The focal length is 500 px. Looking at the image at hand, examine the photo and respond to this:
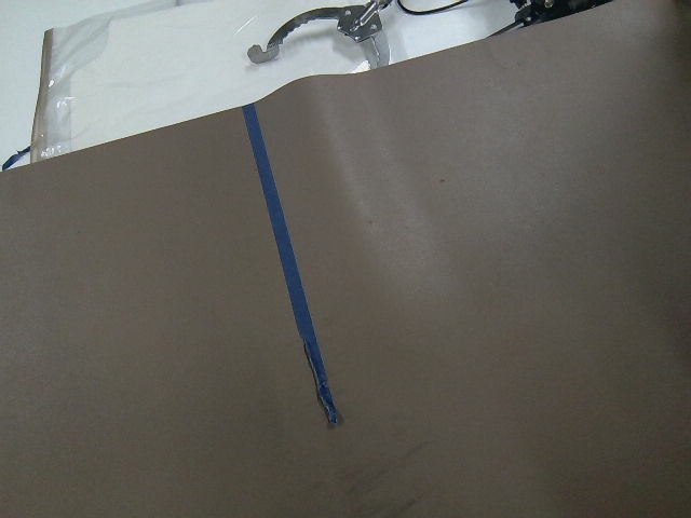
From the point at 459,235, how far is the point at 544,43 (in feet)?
0.618

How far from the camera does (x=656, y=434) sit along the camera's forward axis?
285 millimetres

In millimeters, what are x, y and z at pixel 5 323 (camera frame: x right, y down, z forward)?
(-236, 43, 346)

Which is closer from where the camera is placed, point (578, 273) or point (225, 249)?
point (578, 273)

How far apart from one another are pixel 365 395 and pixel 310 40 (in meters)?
0.425

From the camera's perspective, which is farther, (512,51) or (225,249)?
(512,51)

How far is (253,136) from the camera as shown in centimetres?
39.2

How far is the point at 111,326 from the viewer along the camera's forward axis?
33.9 centimetres

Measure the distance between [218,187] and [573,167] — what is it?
25.9 cm

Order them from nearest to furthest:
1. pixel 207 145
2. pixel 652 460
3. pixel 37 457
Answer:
pixel 652 460 → pixel 37 457 → pixel 207 145

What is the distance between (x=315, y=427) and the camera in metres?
0.302

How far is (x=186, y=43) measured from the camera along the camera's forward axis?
1.905 ft

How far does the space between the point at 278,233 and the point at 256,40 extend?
32.4 centimetres

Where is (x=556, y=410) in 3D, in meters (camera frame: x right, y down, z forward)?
(0.123, 0.087, 0.294)

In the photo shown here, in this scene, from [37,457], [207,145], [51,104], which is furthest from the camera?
[51,104]

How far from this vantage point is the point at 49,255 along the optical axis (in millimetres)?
365

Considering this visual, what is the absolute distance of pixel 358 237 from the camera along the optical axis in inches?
13.76

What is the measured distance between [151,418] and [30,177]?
0.223 metres

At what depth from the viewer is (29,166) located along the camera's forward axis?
0.399m

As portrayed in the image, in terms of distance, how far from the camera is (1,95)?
576 mm

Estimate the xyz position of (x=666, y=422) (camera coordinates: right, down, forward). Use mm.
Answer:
(184, 92, 287)

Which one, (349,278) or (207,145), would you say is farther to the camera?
(207,145)

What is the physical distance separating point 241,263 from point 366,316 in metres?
0.096
